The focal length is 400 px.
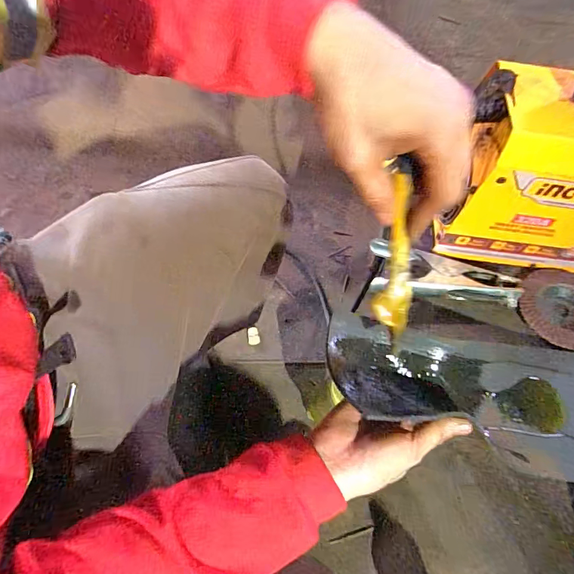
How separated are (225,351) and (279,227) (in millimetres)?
289

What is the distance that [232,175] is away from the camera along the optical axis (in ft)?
1.57

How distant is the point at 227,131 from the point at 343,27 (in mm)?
840

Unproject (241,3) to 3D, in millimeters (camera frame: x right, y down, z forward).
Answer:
(-24, -151, 213)

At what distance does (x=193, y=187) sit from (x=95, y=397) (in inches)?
9.68

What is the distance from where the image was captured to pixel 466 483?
0.64m

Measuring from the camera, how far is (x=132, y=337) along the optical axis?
397 mm

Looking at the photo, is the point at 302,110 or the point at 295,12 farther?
the point at 302,110

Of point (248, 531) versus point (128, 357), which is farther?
point (128, 357)

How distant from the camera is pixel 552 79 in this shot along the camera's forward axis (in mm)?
356

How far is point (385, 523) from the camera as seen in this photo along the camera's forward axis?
1.967 feet

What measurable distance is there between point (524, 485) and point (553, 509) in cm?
4.8

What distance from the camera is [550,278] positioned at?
1.506ft

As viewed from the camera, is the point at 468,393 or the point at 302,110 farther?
the point at 302,110

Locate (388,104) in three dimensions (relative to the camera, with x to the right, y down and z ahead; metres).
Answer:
(0.053, -0.097, 0.211)

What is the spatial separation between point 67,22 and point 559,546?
0.85 metres

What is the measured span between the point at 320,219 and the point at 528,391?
55.4 cm

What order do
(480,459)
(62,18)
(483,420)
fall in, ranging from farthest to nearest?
(480,459) > (483,420) > (62,18)

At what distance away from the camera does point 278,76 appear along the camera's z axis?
24.4 cm

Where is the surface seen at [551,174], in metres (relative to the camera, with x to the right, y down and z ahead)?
(0.229, -0.098, 0.346)

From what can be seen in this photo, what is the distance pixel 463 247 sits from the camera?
1.491 ft

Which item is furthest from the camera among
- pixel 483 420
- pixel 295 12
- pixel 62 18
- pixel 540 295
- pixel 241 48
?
pixel 540 295

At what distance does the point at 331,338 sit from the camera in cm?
34.3
